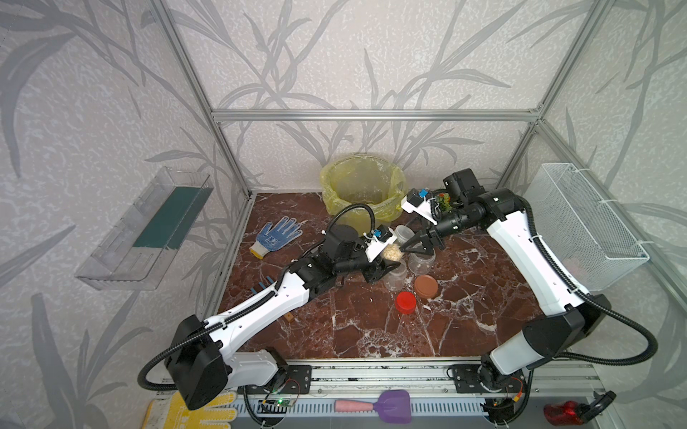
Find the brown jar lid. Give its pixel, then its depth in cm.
(425, 287), 92.1 cm
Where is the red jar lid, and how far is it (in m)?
(405, 302), 0.886 m
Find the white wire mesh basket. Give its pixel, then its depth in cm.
(594, 240), 62.4 cm
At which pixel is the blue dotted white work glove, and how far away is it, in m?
(269, 239), 1.059 m
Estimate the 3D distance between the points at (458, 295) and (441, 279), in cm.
7.5
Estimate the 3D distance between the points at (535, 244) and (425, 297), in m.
0.51
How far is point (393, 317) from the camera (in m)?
0.87
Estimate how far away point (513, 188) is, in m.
1.16
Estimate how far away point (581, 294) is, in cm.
41.7
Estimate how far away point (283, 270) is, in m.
0.54
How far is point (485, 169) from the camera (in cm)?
118.4
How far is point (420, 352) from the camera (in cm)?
80.3
